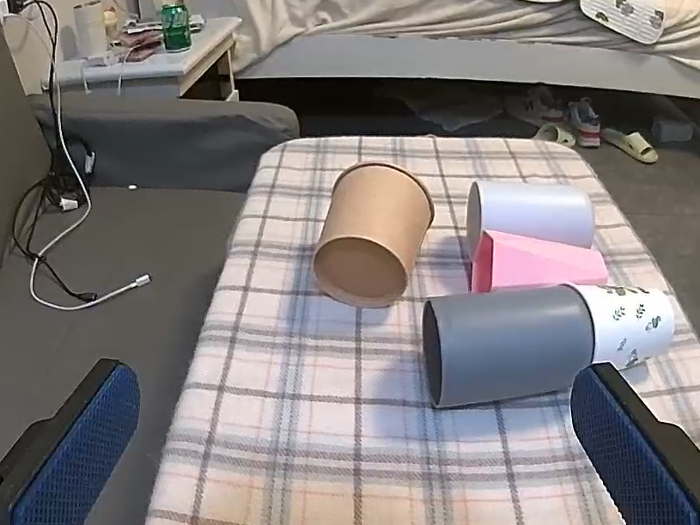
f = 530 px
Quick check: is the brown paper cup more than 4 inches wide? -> nope
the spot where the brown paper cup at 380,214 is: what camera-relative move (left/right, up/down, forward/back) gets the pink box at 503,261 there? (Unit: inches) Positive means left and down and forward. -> [3.4, -1.3, 1.2]
